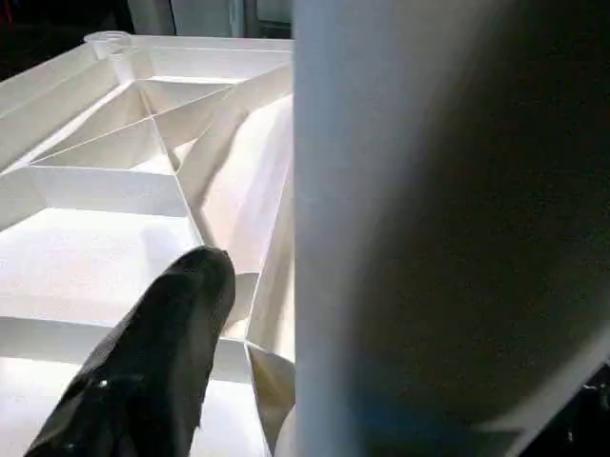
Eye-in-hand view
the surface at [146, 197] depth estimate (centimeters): 24.9
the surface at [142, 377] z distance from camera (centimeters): 5.4
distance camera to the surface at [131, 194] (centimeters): 24.8
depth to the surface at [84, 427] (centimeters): 4.7
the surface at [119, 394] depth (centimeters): 5.2
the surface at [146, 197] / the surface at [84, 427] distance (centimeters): 22.2
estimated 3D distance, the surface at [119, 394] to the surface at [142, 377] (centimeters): 0.4
